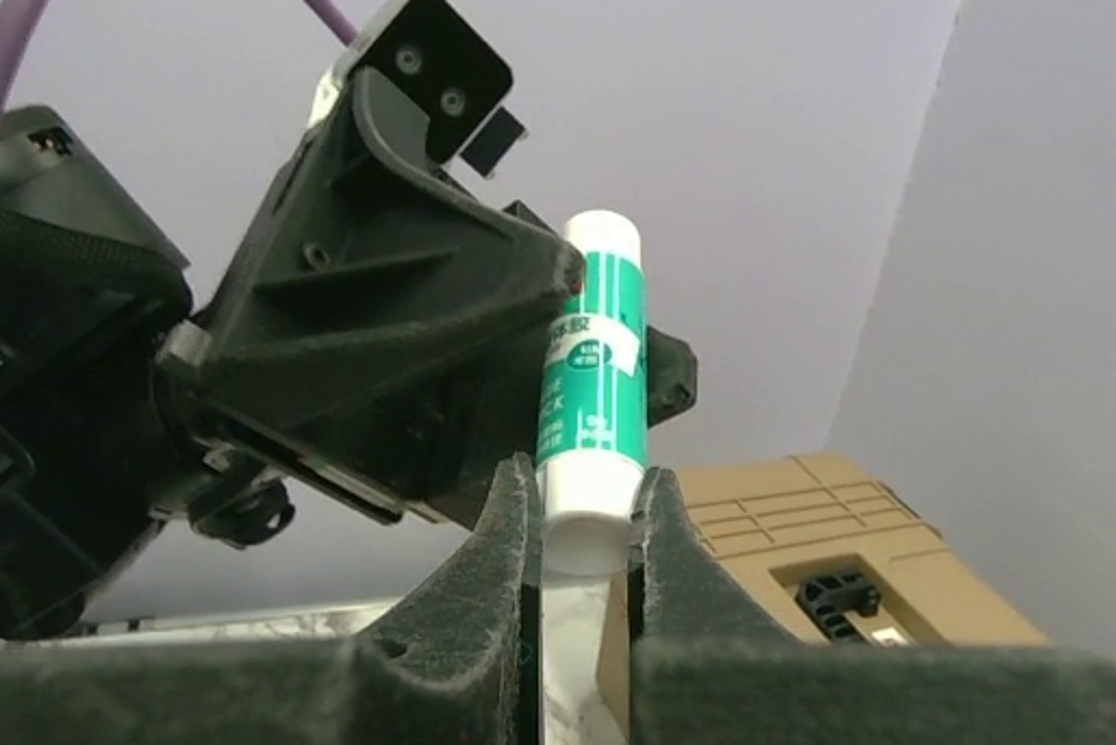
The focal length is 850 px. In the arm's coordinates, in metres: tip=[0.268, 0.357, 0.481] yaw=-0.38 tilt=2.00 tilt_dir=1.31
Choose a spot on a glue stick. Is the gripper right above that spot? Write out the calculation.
Glue stick: pixel (593, 420)
Spot straight below the gripper: (607, 489)
Offset right in the picture ≈ -0.005 m
Offset up in the picture ≈ -0.003 m
Picture right, in the arm's axes = (cos(yaw), sin(yaw)) = (cos(-0.38), sin(-0.38)) = (0.929, -0.371)
Picture up, in the arm's axes = (-sin(yaw), cos(yaw)) = (0.371, 0.929)
Move = offset right * picture right + offset up * picture up = -0.005 * (0.929, -0.371) + (-0.003) * (0.371, 0.929) = (-0.006, -0.001) m
Target = tip + move = (0.268, 0.357) + (-0.006, -0.001) = (0.262, 0.356) m
Length of the move = sqrt((-0.006)^2 + (-0.001)^2) = 0.006 m
Lined up (within 0.02 m)? 0.006 < 0.02, so yes
